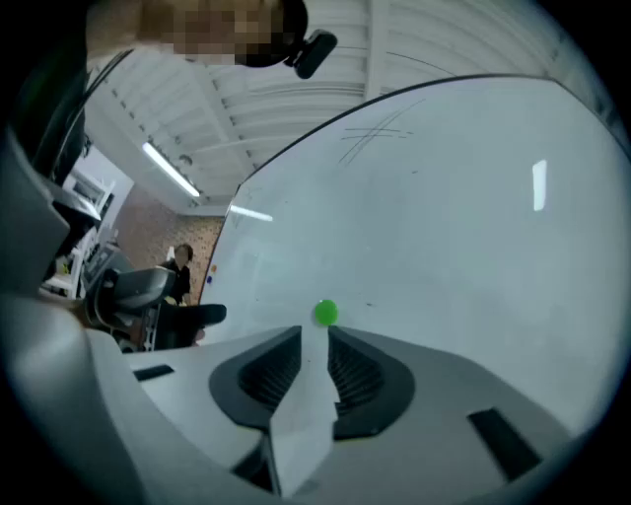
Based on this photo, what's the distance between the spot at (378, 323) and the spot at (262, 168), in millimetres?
615 mm

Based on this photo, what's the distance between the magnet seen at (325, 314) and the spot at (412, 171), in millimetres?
220 mm

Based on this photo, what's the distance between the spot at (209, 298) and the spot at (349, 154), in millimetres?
570 mm

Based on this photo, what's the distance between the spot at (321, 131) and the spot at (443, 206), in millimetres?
375 mm

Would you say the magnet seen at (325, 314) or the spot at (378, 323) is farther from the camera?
the magnet seen at (325, 314)

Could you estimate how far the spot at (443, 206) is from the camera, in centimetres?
13.3 cm

